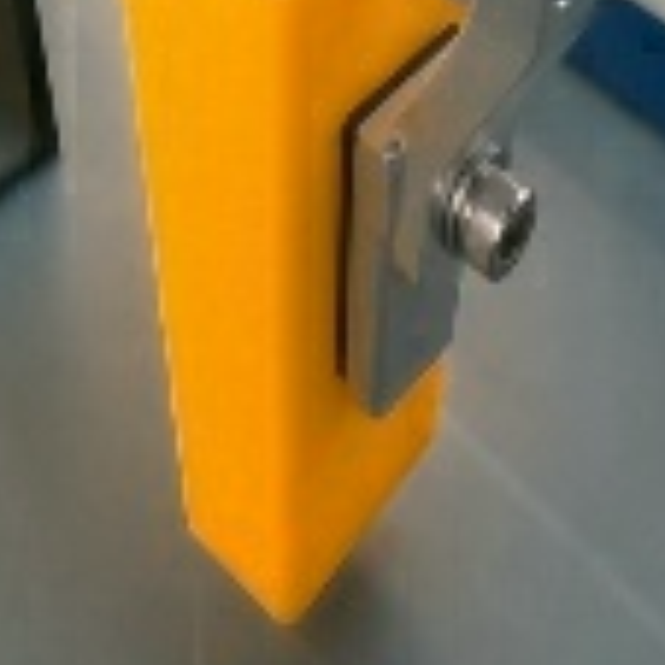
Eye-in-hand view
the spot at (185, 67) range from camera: 12.8 centimeters
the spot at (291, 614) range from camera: 18.5 centimeters
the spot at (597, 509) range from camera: 21.6 centimeters
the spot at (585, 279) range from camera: 25.4 centimeters
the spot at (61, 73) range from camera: 28.5 centimeters
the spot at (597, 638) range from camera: 19.8 centimeters
